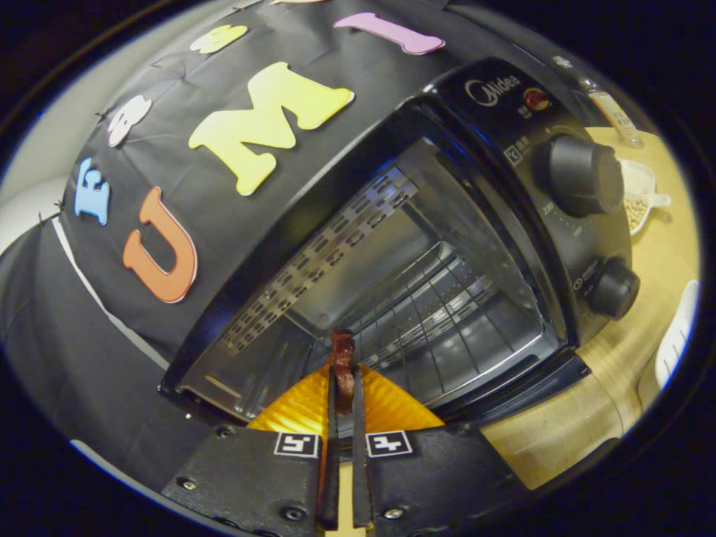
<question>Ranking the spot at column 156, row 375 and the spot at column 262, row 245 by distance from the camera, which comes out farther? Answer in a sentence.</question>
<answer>Between the spot at column 156, row 375 and the spot at column 262, row 245, the one lying at greater depth is the spot at column 156, row 375.</answer>
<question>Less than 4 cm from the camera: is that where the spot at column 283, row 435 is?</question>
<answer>no</answer>
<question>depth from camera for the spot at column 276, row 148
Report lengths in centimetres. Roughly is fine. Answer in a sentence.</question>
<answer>From the lens, the spot at column 276, row 148 is about 43 cm away.</answer>
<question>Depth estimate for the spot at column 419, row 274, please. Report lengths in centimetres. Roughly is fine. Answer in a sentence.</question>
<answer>The camera is separated from the spot at column 419, row 274 by 28 cm.</answer>
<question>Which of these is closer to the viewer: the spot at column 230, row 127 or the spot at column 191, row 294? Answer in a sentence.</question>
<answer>Out of the spot at column 230, row 127 and the spot at column 191, row 294, closest to the camera is the spot at column 230, row 127.</answer>
